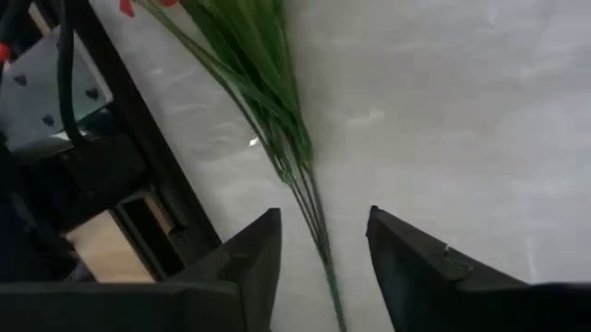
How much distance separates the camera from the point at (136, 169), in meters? about 0.198 meters
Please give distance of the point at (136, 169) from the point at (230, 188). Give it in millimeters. about 67 millimeters
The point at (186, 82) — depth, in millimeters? about 203 millimeters
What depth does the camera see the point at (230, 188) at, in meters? about 0.234 meters
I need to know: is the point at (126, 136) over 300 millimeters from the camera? no
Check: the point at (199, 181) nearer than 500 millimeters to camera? yes
